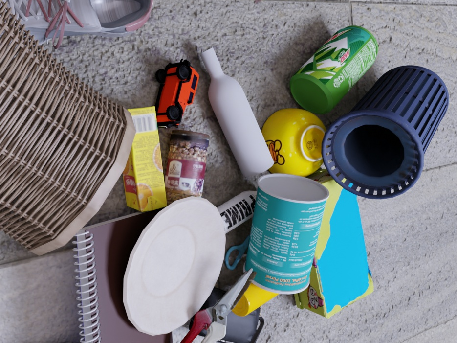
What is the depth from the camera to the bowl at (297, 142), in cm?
72.1
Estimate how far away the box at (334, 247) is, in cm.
75.0
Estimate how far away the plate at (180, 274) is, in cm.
59.9
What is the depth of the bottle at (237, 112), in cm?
67.0
